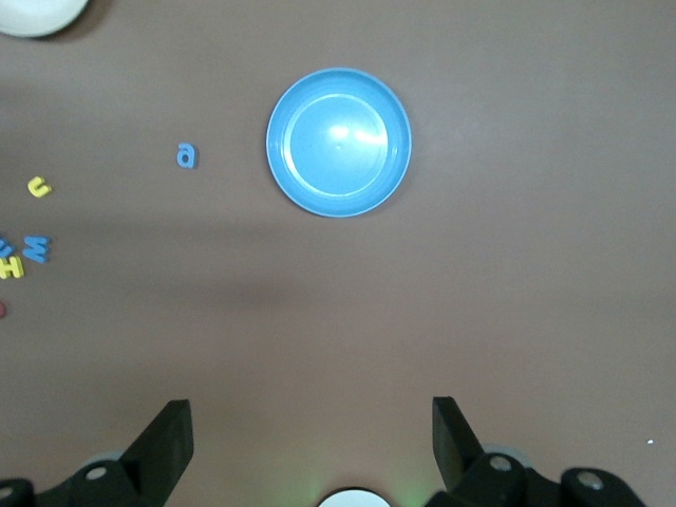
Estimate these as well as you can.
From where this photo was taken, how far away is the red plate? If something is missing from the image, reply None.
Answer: None
what is distance of the blue plate to the camera
If something is missing from the image, reply None.
Answer: 571mm
